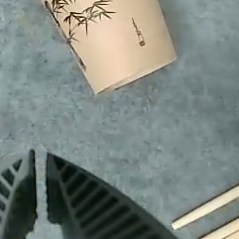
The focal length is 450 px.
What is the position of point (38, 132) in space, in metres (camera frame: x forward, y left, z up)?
(0.294, 0.054, -0.009)

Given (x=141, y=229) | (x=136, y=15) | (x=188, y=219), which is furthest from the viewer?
(x=188, y=219)

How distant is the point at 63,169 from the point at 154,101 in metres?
0.177

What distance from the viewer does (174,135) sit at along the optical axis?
29.1 cm

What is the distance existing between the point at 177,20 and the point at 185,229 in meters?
0.133

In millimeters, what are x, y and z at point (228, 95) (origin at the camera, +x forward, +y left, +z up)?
(292, -68, 15)

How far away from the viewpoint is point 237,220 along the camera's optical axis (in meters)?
0.281

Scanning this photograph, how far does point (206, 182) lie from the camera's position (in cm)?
28.7

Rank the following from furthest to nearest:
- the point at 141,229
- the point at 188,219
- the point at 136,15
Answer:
1. the point at 188,219
2. the point at 136,15
3. the point at 141,229

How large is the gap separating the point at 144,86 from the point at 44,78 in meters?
0.067

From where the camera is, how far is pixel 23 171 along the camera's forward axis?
120 mm

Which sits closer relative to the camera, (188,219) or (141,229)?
(141,229)

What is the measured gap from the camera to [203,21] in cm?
29.8

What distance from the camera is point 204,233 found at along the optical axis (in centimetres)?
28.4

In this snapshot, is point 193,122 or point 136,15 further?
point 193,122

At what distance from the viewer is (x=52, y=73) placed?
29.8 cm

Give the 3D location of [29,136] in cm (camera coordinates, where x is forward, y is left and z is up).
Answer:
(29.4, 6.0, -1.1)

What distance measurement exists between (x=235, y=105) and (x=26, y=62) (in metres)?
0.139

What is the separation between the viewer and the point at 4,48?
0.987ft

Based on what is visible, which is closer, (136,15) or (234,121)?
(136,15)

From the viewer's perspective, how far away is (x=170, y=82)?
0.294m

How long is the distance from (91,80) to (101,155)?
0.187 feet

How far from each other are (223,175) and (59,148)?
0.103m
